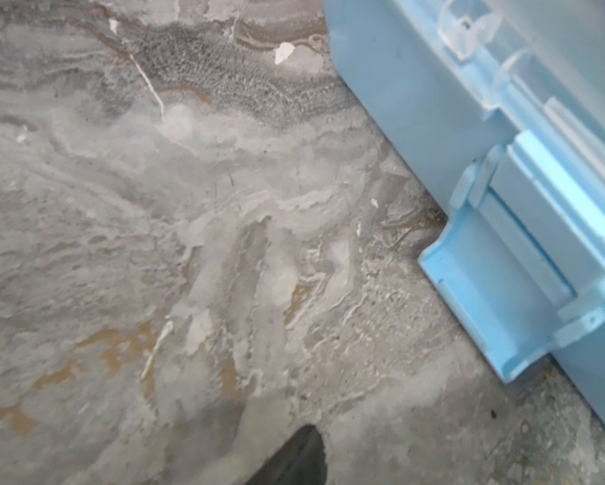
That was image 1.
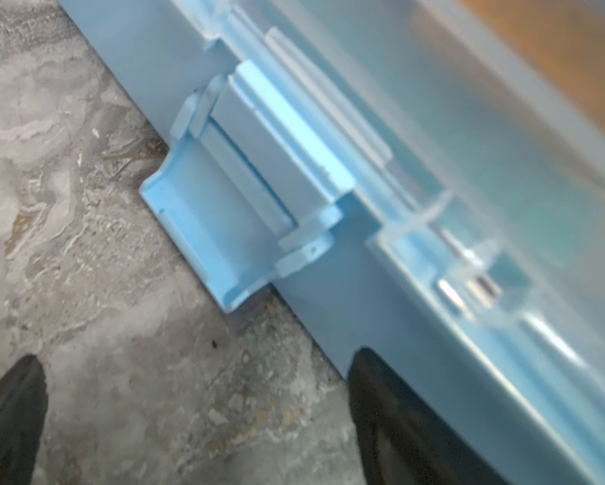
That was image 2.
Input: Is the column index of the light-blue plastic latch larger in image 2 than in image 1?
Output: No.
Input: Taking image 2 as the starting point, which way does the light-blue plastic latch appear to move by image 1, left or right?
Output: Right.
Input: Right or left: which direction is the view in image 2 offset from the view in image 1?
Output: Right.
